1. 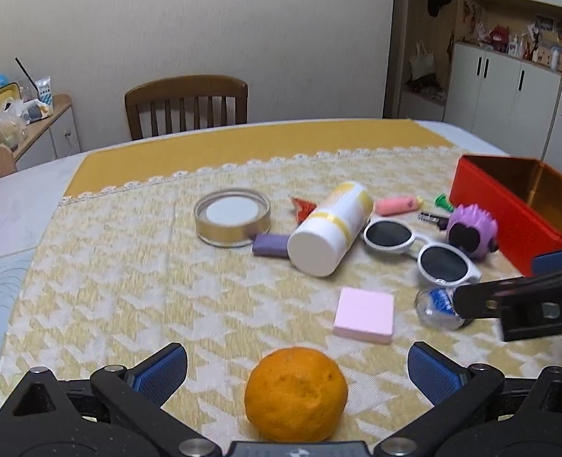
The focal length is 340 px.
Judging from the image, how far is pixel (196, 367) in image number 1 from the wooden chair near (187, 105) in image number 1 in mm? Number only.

1126

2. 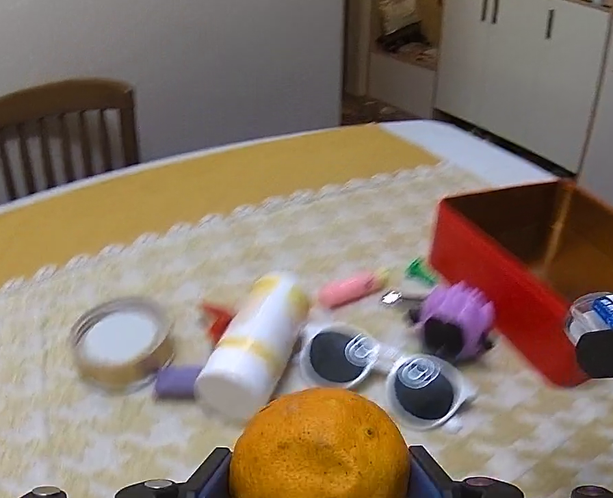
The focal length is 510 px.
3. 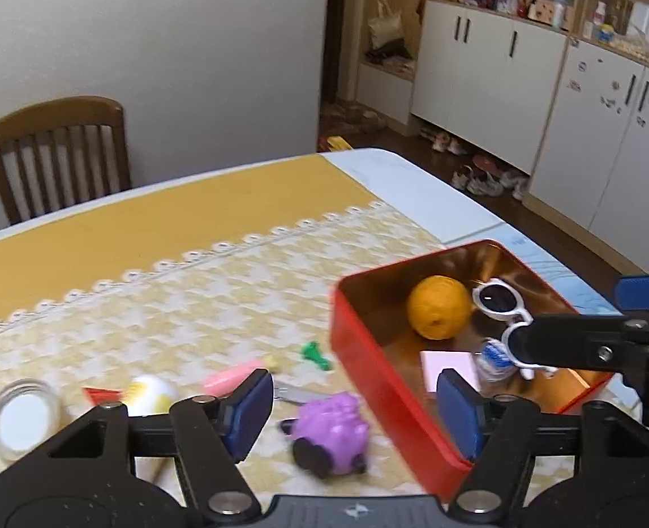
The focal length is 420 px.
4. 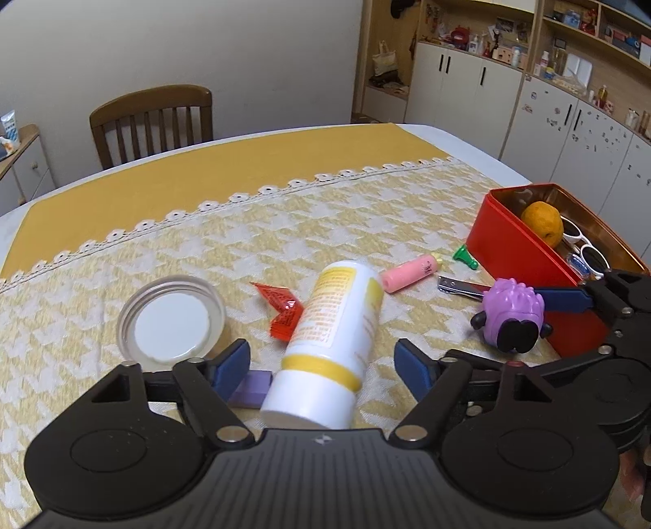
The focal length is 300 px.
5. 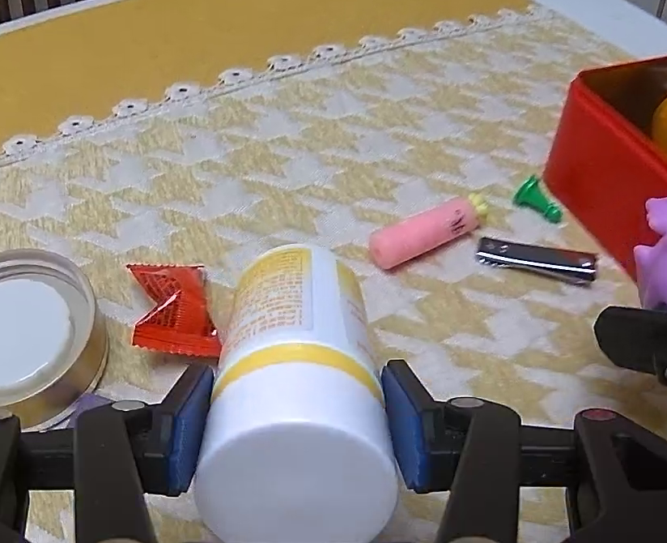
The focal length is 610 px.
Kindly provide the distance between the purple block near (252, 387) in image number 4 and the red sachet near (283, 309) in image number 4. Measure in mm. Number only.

54

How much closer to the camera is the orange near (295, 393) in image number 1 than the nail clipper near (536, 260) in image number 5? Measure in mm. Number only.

122

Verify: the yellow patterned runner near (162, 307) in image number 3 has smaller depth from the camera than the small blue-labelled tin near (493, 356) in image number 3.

Nope.

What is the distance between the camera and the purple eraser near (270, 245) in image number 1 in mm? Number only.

304

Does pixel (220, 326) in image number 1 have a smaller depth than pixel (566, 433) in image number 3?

Nope.

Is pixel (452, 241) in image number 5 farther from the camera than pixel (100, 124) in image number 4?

Nope.

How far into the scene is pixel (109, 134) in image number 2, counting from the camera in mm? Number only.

1114

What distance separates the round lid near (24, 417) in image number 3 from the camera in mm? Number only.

253

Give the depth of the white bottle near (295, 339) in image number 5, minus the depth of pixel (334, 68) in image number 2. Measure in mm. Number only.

-1362

